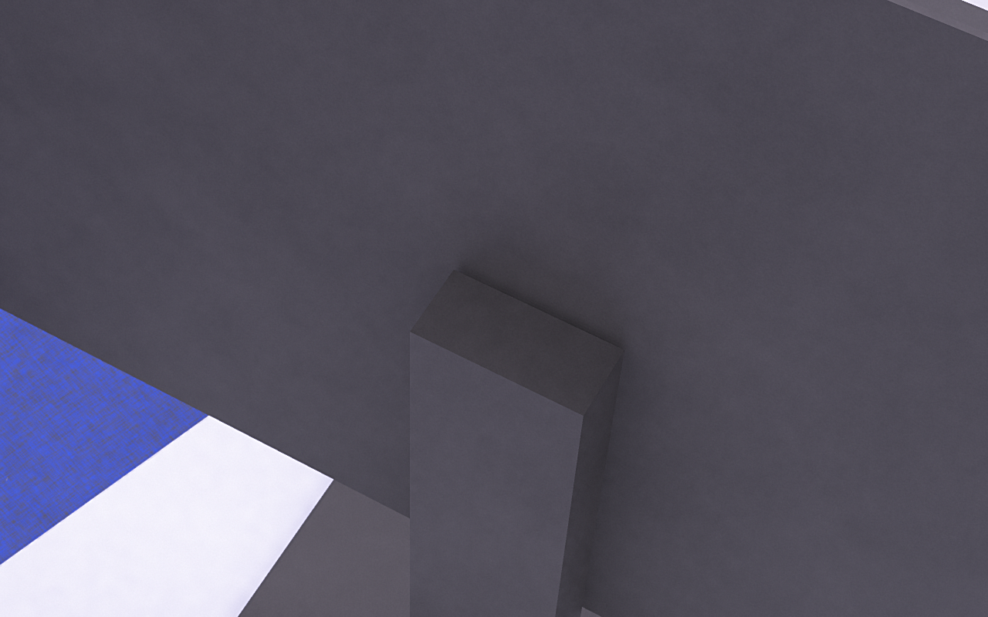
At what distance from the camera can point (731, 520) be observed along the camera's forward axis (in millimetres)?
586

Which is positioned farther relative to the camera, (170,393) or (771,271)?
(170,393)

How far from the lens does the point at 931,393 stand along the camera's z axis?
0.490 metres

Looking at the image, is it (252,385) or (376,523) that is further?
(376,523)

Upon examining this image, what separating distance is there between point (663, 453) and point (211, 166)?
0.161m

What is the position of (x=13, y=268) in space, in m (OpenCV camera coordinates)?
(-0.176, -0.015, 0.711)

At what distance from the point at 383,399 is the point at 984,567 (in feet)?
0.676

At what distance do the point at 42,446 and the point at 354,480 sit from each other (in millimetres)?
1099

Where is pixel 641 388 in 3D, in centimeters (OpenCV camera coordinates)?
(4.2, 2.3, 55.7)

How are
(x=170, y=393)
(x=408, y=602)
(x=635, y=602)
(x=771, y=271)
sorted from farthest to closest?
(x=408, y=602) > (x=170, y=393) > (x=635, y=602) > (x=771, y=271)

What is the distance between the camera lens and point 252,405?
694 mm

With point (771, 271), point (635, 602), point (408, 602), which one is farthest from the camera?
point (408, 602)

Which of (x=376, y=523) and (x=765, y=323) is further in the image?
(x=376, y=523)

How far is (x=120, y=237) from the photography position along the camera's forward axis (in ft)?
2.132

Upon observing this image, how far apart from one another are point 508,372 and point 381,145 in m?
0.072

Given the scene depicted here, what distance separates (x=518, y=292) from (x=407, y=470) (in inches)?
5.41

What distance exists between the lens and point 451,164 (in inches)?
20.55

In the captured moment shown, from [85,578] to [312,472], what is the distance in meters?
0.106

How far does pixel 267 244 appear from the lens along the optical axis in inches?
23.76

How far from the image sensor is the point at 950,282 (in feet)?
1.493

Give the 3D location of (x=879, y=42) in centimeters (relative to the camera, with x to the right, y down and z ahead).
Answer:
(8.1, -5.6, 41.0)

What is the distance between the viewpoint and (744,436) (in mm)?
548

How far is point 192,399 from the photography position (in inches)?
28.21
